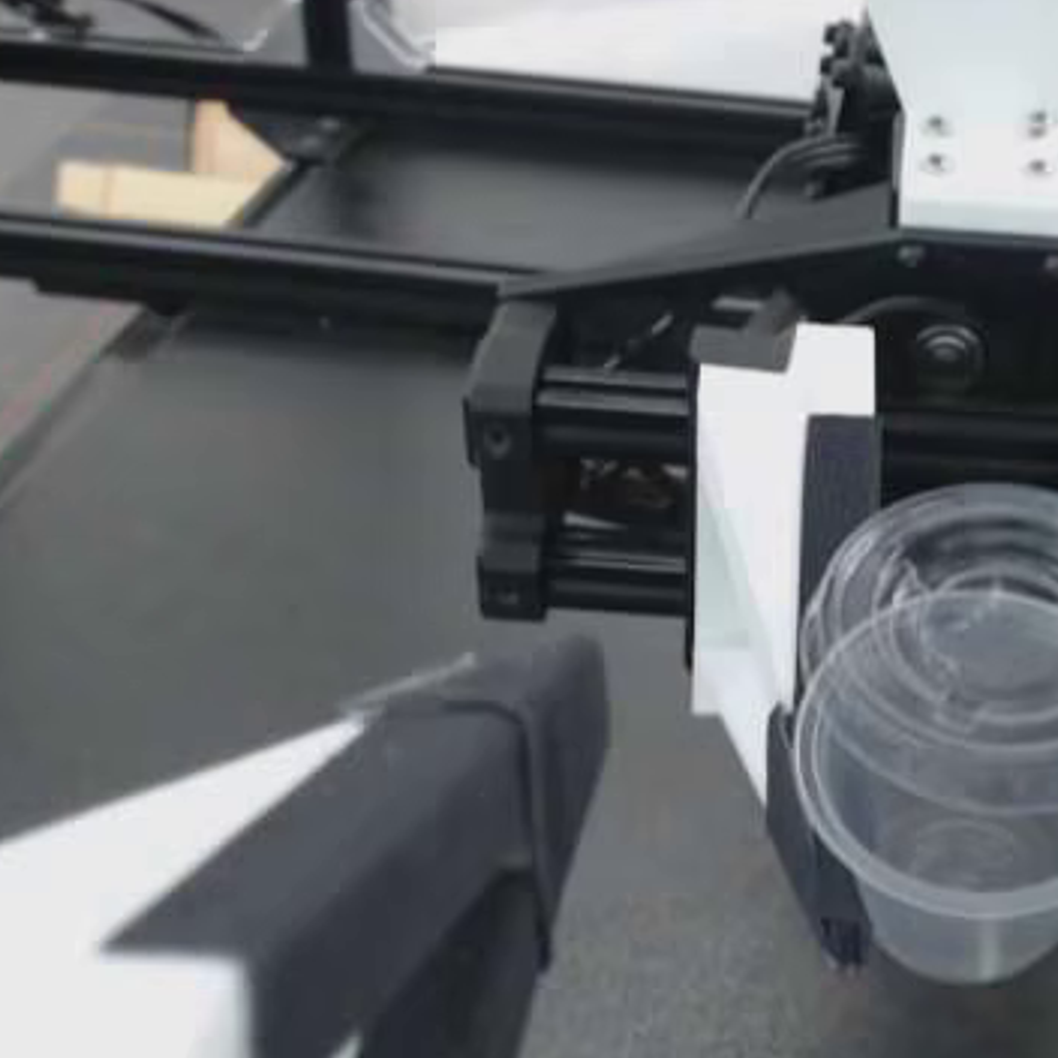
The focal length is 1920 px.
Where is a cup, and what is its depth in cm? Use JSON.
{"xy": [969, 743], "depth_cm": 21.3}
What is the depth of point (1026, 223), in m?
0.285
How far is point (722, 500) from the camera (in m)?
0.263
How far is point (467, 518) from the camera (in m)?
0.566
